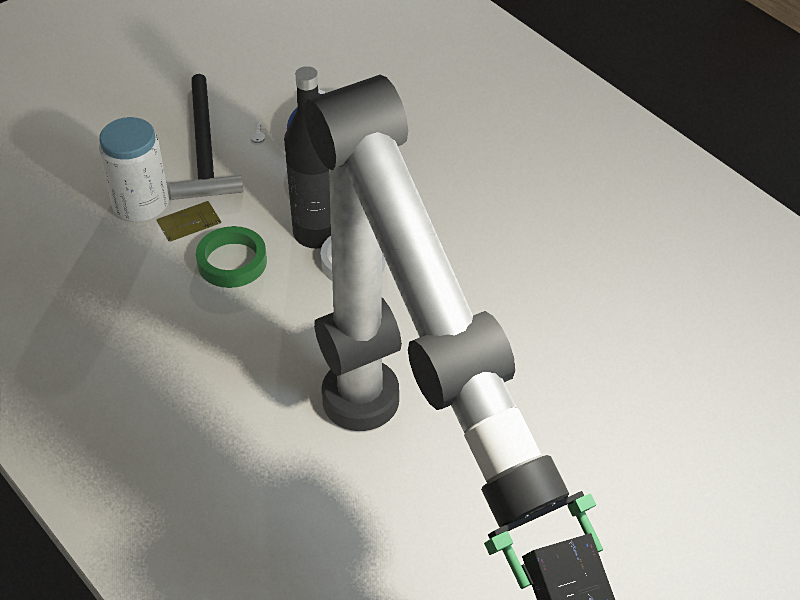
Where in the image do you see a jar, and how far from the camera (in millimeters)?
(133, 169), 2073 millimeters

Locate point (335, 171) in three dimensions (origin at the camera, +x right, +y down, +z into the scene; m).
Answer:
(-0.071, -0.141, 1.558)

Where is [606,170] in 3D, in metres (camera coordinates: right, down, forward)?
(0.322, -0.202, 2.224)

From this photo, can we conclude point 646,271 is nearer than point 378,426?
No

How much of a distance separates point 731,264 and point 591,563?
776 millimetres

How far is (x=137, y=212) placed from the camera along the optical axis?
213.7 cm

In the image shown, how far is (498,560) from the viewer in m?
1.76

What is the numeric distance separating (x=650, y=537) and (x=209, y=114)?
3.351 ft

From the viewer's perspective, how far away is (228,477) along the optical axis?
1845 mm

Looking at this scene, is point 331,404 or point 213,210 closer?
point 331,404

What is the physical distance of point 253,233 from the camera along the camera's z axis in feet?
6.91

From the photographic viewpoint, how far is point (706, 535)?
1779 millimetres

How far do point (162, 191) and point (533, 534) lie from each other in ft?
2.57

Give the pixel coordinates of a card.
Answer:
[188,221]

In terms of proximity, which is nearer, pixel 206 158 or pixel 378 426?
pixel 378 426

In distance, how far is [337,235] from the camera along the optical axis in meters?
1.64

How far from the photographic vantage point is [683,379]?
1.95m

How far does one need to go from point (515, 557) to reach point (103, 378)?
0.76 meters

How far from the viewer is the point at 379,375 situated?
186.1 centimetres
